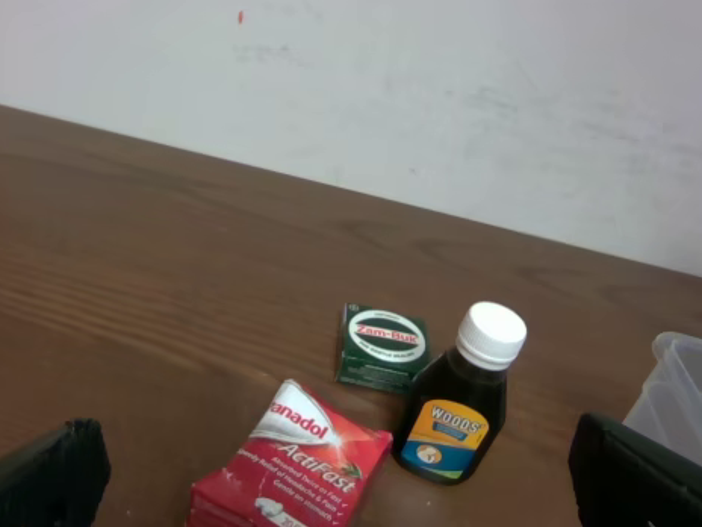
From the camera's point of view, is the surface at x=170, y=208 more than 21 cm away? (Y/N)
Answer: Y
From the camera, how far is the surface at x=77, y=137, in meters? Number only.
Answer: 0.588
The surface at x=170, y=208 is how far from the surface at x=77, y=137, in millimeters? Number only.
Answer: 207
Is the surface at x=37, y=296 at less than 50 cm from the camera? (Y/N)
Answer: Y
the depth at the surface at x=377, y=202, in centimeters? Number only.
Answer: 60.8
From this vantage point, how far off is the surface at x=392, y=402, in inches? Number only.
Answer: 13.2
